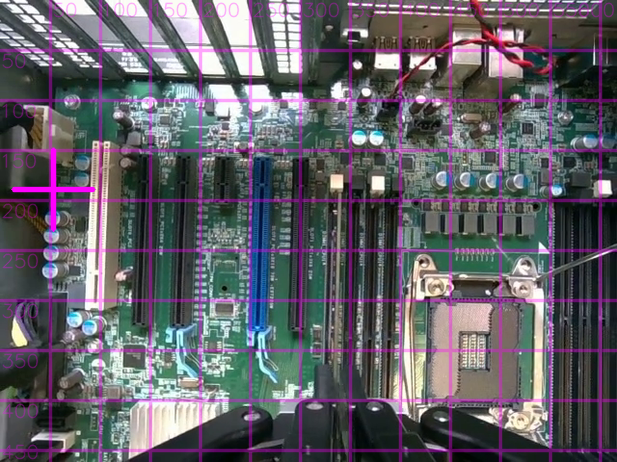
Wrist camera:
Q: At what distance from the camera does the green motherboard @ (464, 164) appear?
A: About 0.208 meters
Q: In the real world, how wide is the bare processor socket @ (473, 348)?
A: About 0.049 meters
